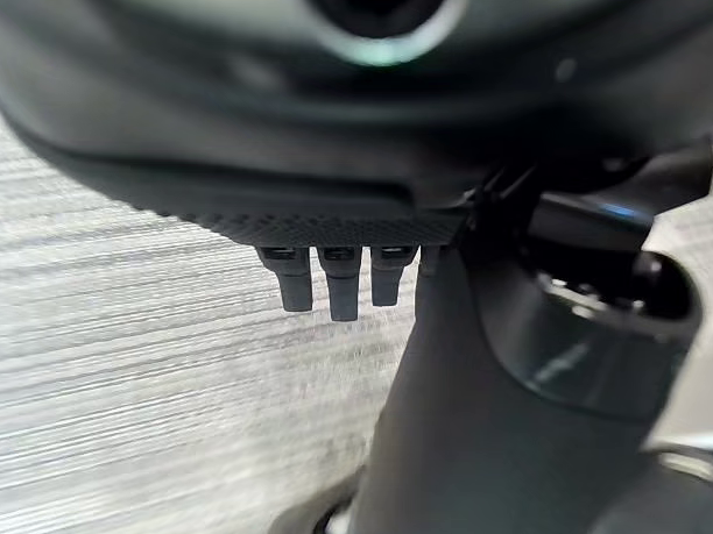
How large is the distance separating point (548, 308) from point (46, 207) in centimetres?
36.8

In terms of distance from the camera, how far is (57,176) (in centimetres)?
30.2

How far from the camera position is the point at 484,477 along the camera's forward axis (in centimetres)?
6.4

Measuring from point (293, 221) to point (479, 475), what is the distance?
6.1 cm

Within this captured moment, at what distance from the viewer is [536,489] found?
0.197ft

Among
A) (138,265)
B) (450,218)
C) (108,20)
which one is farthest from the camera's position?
(138,265)

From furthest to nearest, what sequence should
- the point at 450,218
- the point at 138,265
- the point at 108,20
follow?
the point at 138,265, the point at 450,218, the point at 108,20

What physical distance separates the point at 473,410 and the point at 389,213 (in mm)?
40

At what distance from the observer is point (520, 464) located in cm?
5.9

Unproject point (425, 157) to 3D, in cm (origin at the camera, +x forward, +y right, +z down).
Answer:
(5.6, 1.1, -1.7)

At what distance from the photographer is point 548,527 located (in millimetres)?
64

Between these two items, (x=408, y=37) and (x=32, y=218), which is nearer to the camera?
(x=408, y=37)

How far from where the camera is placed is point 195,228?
298 millimetres

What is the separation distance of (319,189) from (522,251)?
0.035 metres

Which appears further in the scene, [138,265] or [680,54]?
[138,265]

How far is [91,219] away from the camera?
0.958 ft

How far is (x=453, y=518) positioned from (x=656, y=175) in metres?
0.075

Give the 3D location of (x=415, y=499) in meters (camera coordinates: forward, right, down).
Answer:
(0.079, 0.014, 0.054)

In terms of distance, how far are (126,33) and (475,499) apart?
0.092 meters

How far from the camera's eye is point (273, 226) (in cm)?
7.5

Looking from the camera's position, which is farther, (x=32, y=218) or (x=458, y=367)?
(x=32, y=218)

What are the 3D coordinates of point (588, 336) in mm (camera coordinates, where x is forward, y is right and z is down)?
(49, 33, 10)

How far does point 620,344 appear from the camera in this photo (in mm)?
48
